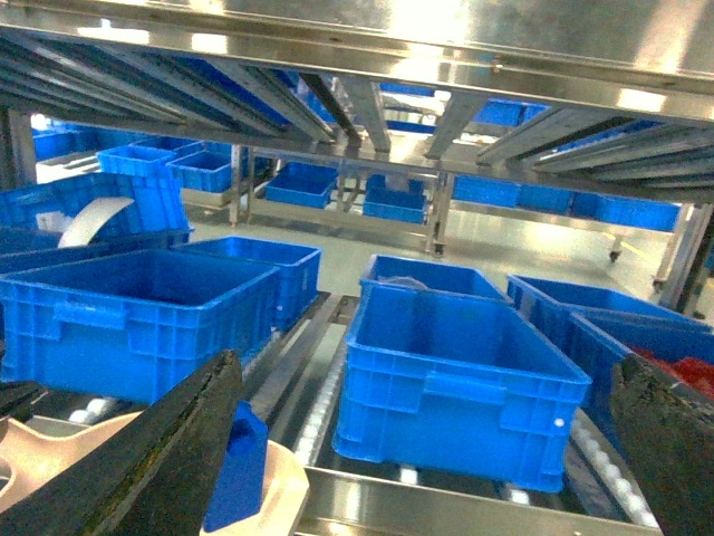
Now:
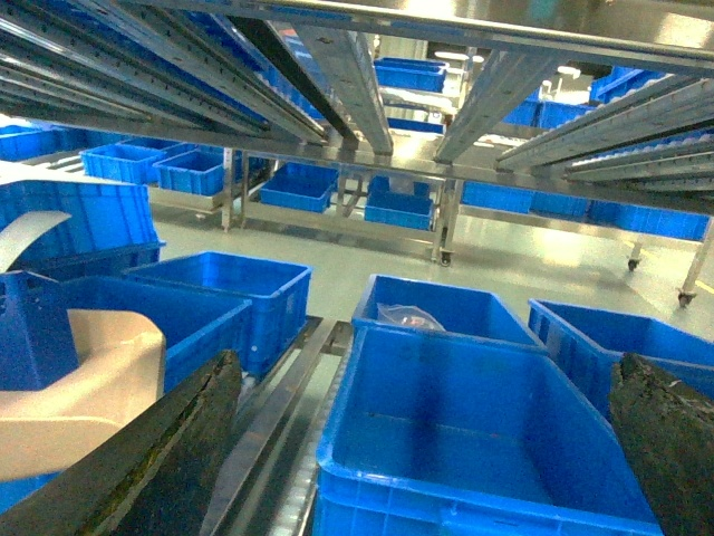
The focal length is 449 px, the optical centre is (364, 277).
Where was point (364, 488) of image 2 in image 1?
[377, 358]
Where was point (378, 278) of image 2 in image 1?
[378, 257]
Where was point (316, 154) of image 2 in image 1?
[324, 152]
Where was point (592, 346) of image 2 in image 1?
[551, 302]
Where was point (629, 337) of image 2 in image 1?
[589, 301]
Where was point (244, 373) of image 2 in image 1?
[273, 328]
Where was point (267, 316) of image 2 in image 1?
[290, 281]
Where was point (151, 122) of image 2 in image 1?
[185, 124]
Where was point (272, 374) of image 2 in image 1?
[293, 331]
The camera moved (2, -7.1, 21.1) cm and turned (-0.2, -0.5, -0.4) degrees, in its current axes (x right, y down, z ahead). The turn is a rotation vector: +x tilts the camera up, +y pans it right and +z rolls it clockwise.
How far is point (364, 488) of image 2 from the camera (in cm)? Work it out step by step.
In image 1: (377, 358)
Lens distortion: small
Corrected for the turn = (377, 358) rotated by (0.2, 0.5, 0.4) degrees = (380, 357)
Parallax in y = 357 - 488 = -131 px
Pixels from centre = 357 - 277 = 80 px
Depth = (focal length · move down - pixels from centre · move ahead) / parallax = (449 · (-7.1) - 80 · 21.1) / (-131) = (-3187.9 - 1688) / (-131) = -4875.9 / (-131) = 37.2 cm
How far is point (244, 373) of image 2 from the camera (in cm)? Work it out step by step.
In image 1: (273, 328)
Lens distortion: small
Corrected for the turn = (273, 328) rotated by (0.2, 0.5, 0.4) degrees = (277, 326)
Parallax in y = 326 - 373 = -47 px
Pixels from centre = 326 - 277 = 49 px
Depth = (focal length · move down - pixels from centre · move ahead) / parallax = (449 · (-7.1) - 49 · 21.1) / (-47) = (-3187.9 - 1033.9) / (-47) = -4221.8 / (-47) = 89.8 cm
